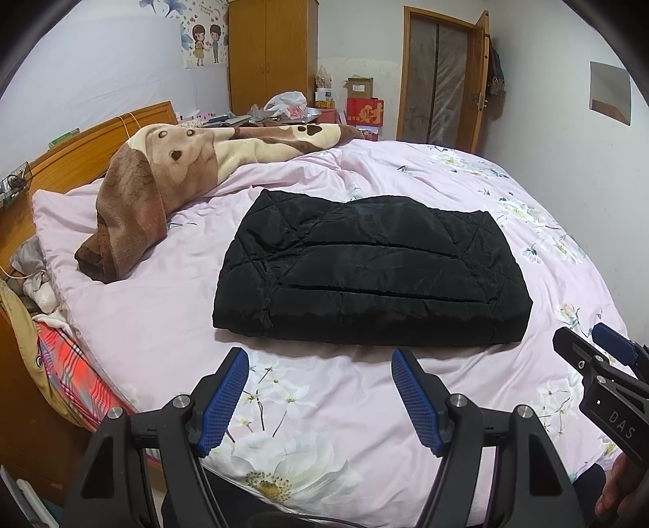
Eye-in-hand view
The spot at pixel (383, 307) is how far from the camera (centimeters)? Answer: 30.2
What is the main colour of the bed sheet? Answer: Pale pink
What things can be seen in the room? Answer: A bed with a floral sheet, a folded black quilted item, a brown and beige blanket, a wooden wardrobe, an open door, some boxes, a white plastic bag and black gripper jaws with blue pads.
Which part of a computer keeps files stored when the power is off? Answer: The storage drive
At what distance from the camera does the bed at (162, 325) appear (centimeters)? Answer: 35.9
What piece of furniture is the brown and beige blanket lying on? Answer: The bed
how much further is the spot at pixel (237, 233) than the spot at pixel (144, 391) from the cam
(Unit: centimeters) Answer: 14.1
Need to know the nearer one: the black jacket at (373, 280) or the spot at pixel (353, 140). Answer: black jacket at (373, 280)
